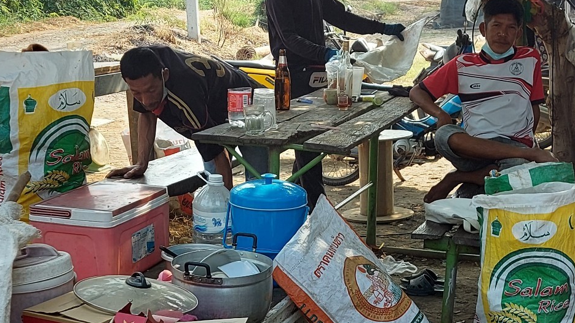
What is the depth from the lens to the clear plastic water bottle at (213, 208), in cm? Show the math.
Edges: (214, 173), (205, 243)
Actual size across the view ~ 34.5 cm
Apparent size = sqrt((214 - 205)**2 + (243 - 173)**2) = 71 px
Focal length ~ 960 px
Distance from the camera = focal length * actual size / apparent size = 960 * 34.5 / 71 = 466.5 cm
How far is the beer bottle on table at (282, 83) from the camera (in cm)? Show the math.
Edges: (282, 48), (283, 111)
Actual size across the view ~ 37.2 cm
Apparent size = sqrt((283 - 282)**2 + (111 - 48)**2) = 63 px
Distance from the camera = focal length * actual size / apparent size = 960 * 37.2 / 63 = 566.9 cm
